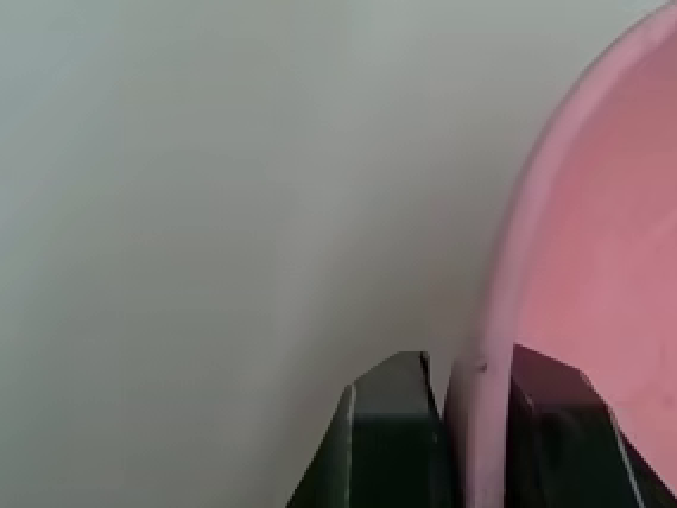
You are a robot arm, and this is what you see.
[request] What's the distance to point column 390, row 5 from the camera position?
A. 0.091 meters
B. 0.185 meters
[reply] B
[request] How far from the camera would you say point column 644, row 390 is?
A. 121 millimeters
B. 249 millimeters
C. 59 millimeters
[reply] A
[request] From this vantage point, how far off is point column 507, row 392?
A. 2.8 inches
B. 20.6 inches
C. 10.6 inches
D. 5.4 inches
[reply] A
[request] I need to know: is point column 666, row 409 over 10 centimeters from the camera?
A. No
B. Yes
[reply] B
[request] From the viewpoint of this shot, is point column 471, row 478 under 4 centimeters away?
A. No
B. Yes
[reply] A
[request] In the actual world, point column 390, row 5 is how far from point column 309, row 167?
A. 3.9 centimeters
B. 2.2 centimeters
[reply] A
